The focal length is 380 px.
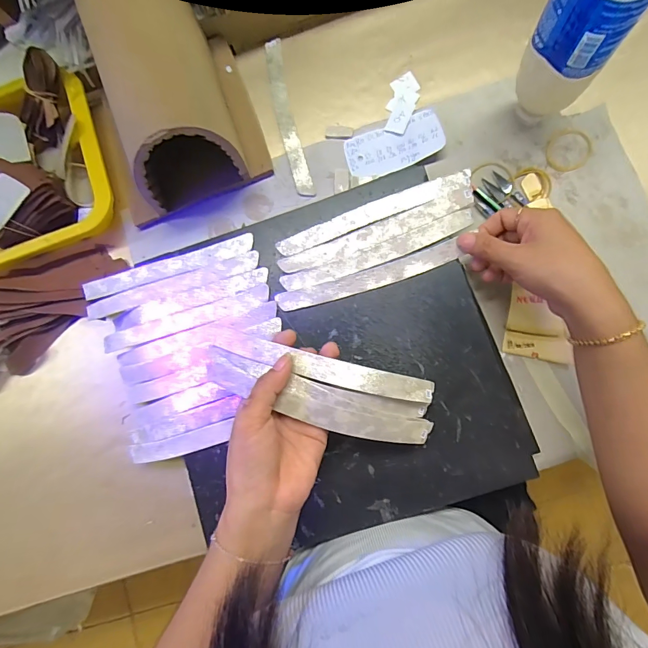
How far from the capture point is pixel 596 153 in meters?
0.39

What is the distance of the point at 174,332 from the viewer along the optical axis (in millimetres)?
370

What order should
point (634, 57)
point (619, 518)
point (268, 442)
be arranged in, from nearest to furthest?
point (268, 442)
point (619, 518)
point (634, 57)

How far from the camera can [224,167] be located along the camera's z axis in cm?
40.8

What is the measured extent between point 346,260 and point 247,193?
15.1 cm

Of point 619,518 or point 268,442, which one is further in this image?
point 619,518

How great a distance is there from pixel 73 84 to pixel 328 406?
44.4 centimetres

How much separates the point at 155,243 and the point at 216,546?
0.32 m

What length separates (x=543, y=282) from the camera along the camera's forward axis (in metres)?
0.29

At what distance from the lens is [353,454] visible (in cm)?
34.5

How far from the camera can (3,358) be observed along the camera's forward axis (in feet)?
1.37

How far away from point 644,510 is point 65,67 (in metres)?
0.68

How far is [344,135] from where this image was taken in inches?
16.49

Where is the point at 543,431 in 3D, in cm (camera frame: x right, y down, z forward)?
(21.8, 10.7, 37.6)

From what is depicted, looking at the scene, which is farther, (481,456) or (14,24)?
(14,24)

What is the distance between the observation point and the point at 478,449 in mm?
335

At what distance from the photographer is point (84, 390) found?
1.403ft

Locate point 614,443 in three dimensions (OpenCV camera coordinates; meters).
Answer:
(0.229, 0.094, 0.299)

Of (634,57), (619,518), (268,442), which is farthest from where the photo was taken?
(634,57)

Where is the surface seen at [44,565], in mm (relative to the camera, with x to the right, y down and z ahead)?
(-300, 259, 407)

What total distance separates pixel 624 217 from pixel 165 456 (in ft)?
1.68

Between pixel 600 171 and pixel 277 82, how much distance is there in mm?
360

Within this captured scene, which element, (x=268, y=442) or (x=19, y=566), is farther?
(x=19, y=566)
